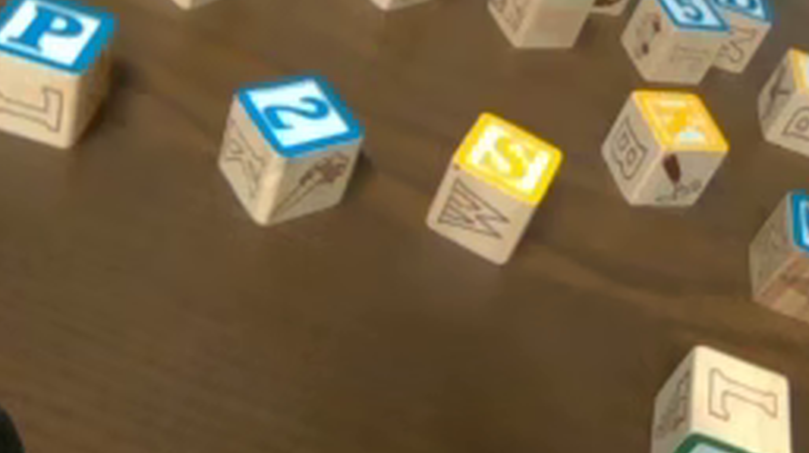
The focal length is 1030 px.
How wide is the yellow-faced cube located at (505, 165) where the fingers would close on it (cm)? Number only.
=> 2.8
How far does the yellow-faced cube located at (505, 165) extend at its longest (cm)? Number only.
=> 4.1
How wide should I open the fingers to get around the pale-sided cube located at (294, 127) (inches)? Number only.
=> 1.8
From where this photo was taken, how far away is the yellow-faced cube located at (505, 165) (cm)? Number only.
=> 31.9
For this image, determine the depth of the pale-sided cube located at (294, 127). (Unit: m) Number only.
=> 0.299
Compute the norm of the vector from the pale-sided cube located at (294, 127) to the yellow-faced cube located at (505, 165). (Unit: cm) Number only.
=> 6.6
